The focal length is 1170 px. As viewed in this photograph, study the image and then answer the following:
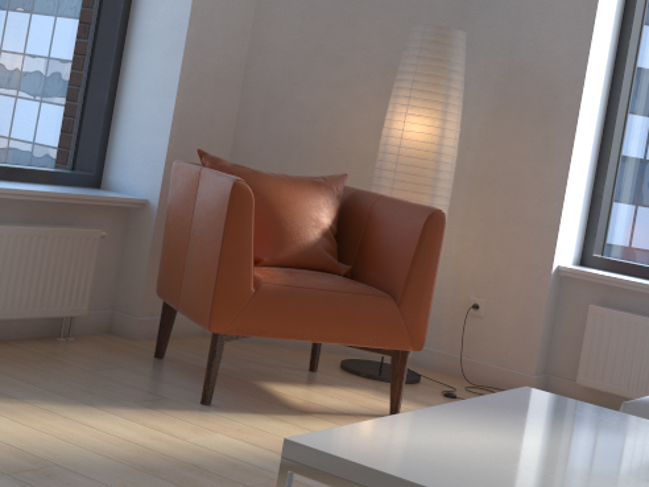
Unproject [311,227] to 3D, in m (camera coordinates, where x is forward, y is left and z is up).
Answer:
(4.48, 0.05, 0.06)

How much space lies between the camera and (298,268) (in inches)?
175

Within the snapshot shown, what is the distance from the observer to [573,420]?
265cm

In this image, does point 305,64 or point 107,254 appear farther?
point 305,64

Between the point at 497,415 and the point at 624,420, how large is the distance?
37 centimetres

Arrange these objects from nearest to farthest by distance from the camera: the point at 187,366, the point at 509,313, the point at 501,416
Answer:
the point at 501,416
the point at 187,366
the point at 509,313

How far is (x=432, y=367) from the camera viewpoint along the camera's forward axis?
556 centimetres

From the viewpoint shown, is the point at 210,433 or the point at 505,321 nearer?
the point at 210,433

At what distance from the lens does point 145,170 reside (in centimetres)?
503

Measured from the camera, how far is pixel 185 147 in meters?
5.07

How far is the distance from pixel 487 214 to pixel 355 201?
0.89 metres

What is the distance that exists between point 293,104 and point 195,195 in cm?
117

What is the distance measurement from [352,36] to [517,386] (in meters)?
1.76

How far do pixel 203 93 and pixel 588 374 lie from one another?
209 cm

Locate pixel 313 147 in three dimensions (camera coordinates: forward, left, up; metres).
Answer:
(5.43, 0.05, 0.45)

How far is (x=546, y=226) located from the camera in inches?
208

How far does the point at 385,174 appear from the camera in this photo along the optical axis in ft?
16.6

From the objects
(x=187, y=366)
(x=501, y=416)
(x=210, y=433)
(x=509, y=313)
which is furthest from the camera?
(x=509, y=313)

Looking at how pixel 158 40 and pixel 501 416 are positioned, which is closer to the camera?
pixel 501 416

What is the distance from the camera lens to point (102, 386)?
4.11 m

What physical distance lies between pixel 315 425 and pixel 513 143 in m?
1.91

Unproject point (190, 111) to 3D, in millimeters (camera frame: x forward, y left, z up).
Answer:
(5055, 583, 574)

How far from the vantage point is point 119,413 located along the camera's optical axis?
12.4 feet
